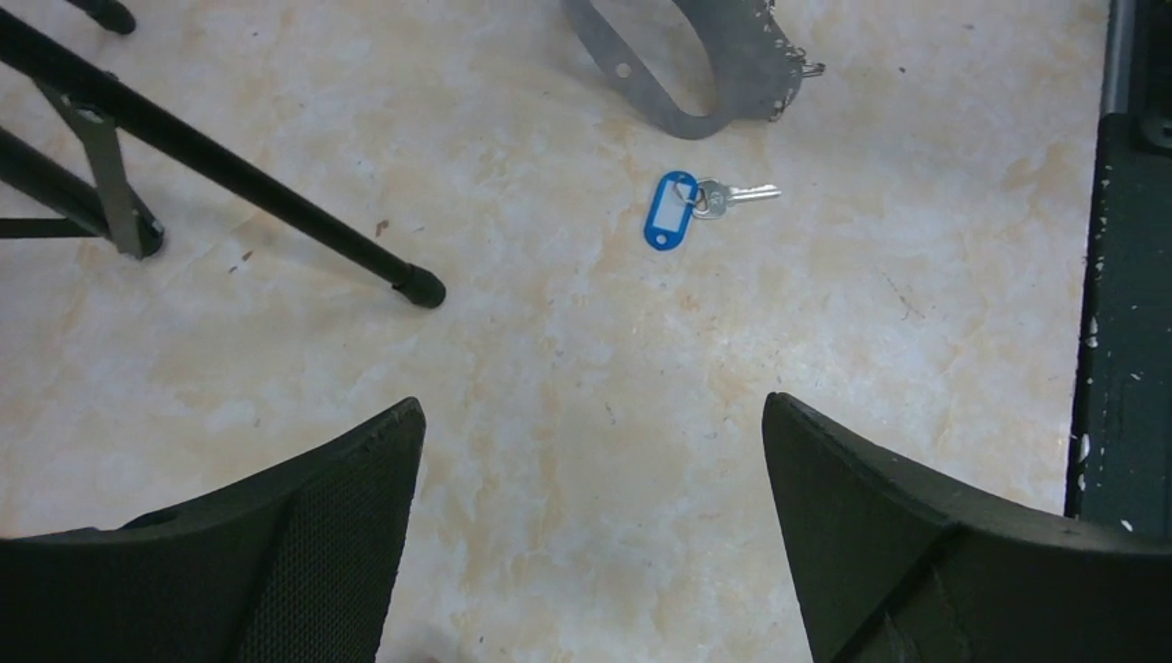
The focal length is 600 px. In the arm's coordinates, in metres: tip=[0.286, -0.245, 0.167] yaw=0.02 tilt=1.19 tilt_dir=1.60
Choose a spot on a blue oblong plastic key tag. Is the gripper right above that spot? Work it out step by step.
Blue oblong plastic key tag: at (673, 206)
Where the gripper would land: (601, 468)
Gap right in the picture: about 0.040 m
Gap up in the picture: about 0.143 m
Picture right, in the arm's axes = (cos(yaw), sin(yaw)) = (cos(0.02), sin(0.02)) = (1.000, 0.020)
Picture up, in the arm's axes = (-sin(yaw), cos(yaw)) = (-0.020, 1.000)
Move = gap right * picture right + gap up * picture up = 0.040 * (1.000, 0.020) + 0.143 * (-0.020, 1.000) = (0.037, 0.144) m
Goal = tip + move = (0.286, -0.245) + (0.037, 0.144) = (0.323, -0.101) m
Length of the move = sqrt(0.037^2 + 0.144^2) = 0.149 m
Lined up (within 0.02 m)? 0.149 >= 0.02, so no
